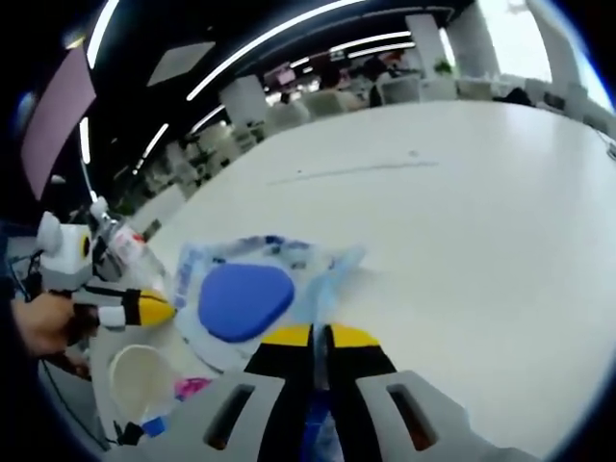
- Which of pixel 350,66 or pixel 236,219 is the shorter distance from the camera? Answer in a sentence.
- Of pixel 350,66 and pixel 236,219, the shallower in depth is pixel 236,219.
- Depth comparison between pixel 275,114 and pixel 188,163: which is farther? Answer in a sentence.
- Between pixel 275,114 and pixel 188,163, the one lying at greater depth is pixel 188,163.
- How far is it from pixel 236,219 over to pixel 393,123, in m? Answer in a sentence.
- distance from pixel 236,219 to pixel 393,123 is roughly 0.42 meters
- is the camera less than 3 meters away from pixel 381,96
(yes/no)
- yes
